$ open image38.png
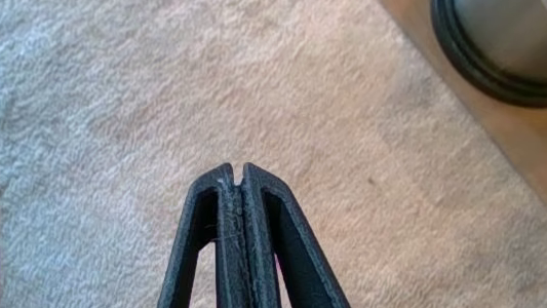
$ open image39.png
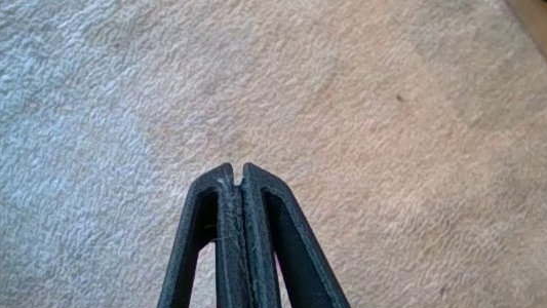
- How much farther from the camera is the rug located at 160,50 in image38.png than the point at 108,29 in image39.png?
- 11 cm
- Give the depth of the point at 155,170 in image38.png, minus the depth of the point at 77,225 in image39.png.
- 10 cm
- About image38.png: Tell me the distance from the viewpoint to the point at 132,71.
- ~76 cm
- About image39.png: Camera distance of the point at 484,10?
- ~72 cm
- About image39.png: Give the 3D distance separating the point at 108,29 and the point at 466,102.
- ~36 cm
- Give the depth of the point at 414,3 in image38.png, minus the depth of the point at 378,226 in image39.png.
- 17 cm
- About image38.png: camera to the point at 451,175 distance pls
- ~78 cm
